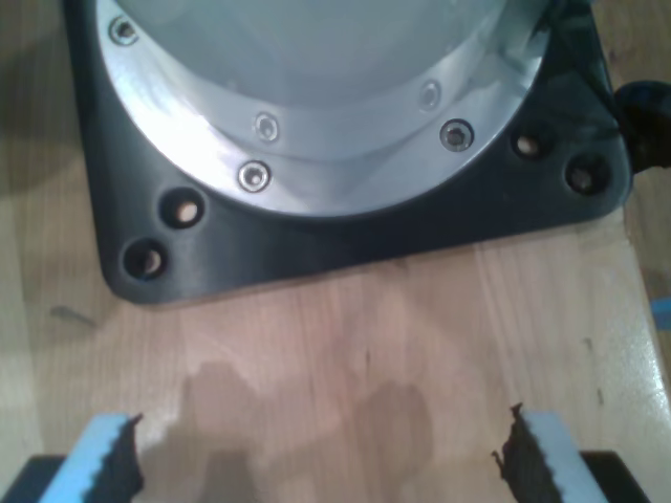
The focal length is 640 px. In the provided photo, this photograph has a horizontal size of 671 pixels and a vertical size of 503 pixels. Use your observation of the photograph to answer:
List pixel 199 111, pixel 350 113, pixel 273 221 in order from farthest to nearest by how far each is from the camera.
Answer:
1. pixel 273 221
2. pixel 199 111
3. pixel 350 113

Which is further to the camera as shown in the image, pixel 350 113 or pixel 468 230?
pixel 468 230

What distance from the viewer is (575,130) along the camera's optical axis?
176 mm

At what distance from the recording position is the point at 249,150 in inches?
6.08

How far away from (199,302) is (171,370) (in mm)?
20

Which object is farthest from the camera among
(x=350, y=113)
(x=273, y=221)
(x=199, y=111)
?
(x=273, y=221)

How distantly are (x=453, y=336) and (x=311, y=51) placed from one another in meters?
0.11

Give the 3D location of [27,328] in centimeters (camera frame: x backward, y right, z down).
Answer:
(-18.1, -8.7, 2.0)

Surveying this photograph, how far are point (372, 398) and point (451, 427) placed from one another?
2.2 centimetres

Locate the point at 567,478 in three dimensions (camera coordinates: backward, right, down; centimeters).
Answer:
(-10.4, 3.7, 3.6)

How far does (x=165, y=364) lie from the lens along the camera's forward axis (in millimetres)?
178

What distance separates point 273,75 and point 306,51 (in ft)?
0.04

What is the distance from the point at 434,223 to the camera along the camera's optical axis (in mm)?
163

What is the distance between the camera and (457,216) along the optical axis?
0.536 ft

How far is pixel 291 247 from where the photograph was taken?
17.6 centimetres

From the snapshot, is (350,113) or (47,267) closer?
(350,113)

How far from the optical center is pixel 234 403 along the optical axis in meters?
0.18

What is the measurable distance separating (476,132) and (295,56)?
0.08 metres

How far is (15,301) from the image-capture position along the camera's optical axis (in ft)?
0.60

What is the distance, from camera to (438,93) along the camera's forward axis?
112 mm

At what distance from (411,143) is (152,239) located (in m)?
0.08

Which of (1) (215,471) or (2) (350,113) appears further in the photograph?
(1) (215,471)

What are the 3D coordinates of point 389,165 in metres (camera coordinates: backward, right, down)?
(-0.146, 0.012, -0.021)
